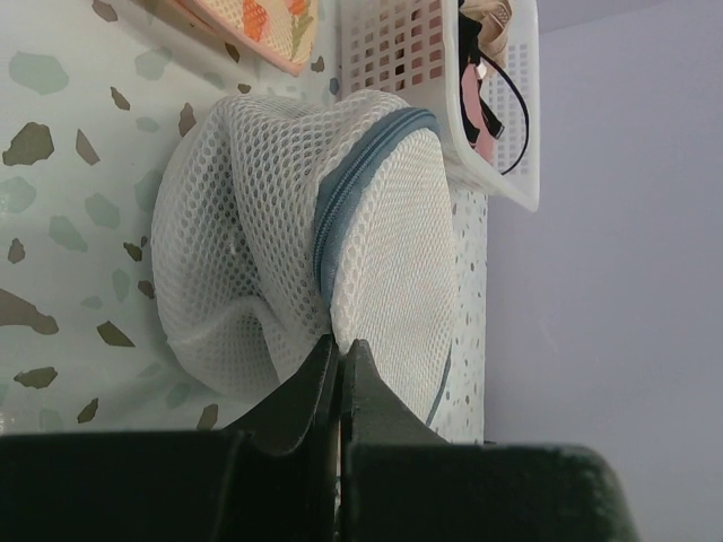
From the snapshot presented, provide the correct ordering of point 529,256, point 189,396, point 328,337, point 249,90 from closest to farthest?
point 328,337 < point 189,396 < point 249,90 < point 529,256

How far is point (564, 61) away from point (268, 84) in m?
0.685

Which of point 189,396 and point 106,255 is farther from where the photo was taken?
point 189,396

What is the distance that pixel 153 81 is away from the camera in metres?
0.200

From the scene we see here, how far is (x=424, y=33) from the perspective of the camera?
274mm

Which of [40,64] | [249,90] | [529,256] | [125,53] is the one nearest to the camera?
[40,64]

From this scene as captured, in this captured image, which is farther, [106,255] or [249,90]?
[249,90]

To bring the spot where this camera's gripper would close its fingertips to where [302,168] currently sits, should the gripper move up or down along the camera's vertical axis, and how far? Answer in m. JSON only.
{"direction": "up", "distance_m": 0.058}

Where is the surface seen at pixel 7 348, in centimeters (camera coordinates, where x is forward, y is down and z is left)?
(15.1, 2.6, 12.6)

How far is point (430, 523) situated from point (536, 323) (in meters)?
0.773

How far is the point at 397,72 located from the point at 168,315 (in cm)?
21.5

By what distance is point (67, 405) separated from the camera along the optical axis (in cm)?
16.8

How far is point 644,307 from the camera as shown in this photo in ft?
2.211

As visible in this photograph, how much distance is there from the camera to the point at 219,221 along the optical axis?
16.8 centimetres

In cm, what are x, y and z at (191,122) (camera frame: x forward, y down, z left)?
(21.8, -7.6, 8.9)

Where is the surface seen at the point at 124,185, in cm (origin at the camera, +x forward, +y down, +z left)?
(18.9, -3.8, 10.5)

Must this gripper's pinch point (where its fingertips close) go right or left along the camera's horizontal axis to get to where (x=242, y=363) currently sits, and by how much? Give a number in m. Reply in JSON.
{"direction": "left", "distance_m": 0.046}

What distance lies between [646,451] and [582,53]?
65.4 cm

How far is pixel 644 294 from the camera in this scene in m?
0.676

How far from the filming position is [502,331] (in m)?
0.771

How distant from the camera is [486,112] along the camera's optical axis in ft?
1.740

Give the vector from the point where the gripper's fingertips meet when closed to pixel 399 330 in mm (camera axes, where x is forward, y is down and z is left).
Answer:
(31, -2, -21)

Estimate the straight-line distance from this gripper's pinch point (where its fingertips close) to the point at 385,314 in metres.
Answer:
0.025

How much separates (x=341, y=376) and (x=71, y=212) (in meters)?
0.131

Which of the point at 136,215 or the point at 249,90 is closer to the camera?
the point at 136,215

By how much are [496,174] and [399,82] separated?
11.0 cm

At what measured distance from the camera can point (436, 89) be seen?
26.7cm
